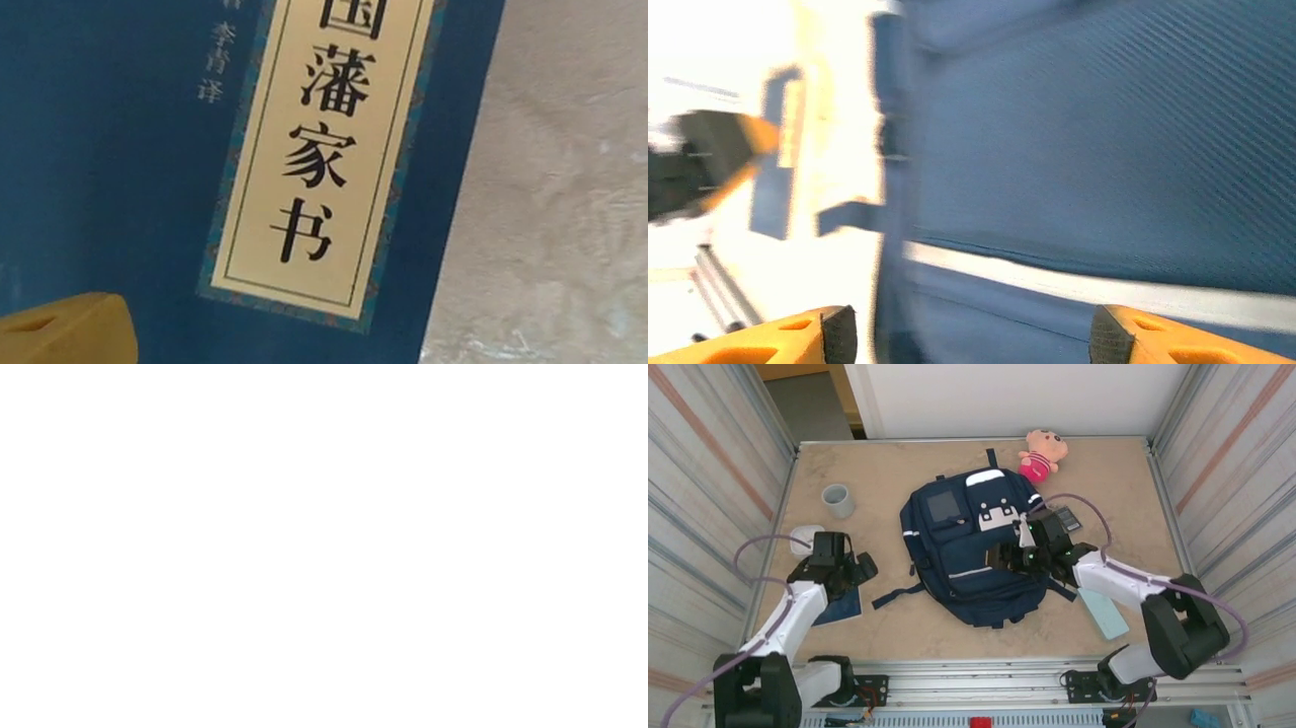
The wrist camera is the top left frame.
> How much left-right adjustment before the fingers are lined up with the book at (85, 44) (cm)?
Left by 6.4 centimetres.
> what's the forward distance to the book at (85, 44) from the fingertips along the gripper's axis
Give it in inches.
1.4 inches.
